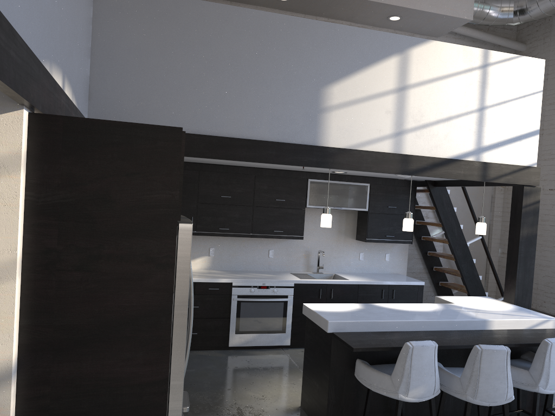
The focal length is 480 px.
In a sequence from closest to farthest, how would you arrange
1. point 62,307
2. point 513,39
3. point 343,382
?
1. point 62,307
2. point 343,382
3. point 513,39

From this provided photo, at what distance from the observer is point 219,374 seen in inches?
200

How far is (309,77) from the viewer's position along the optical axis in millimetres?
4254

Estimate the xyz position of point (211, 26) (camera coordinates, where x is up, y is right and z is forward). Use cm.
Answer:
(158, -55, 400)

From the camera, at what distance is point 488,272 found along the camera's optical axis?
8.17 meters

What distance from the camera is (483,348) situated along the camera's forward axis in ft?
11.3

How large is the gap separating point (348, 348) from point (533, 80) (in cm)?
335

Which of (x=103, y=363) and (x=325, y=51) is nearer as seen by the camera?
(x=103, y=363)

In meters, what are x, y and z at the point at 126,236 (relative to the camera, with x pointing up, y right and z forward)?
(-0.09, -0.65, 2.06)

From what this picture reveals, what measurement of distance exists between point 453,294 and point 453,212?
6.34ft

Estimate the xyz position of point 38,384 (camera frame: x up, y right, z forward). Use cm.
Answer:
(-70, -99, 200)

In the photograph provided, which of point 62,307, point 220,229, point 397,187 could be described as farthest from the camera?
point 397,187

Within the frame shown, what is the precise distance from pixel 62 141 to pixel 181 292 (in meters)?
0.81

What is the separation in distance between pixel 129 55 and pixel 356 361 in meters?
3.02

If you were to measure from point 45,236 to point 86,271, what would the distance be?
0.22 m

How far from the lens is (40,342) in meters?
1.99

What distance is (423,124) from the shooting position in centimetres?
458

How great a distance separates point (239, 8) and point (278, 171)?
254 cm

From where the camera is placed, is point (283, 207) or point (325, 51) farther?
point (283, 207)

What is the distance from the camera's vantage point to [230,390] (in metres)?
4.69

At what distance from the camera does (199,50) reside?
3984 mm

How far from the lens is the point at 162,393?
7.01ft

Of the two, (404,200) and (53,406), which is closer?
(53,406)
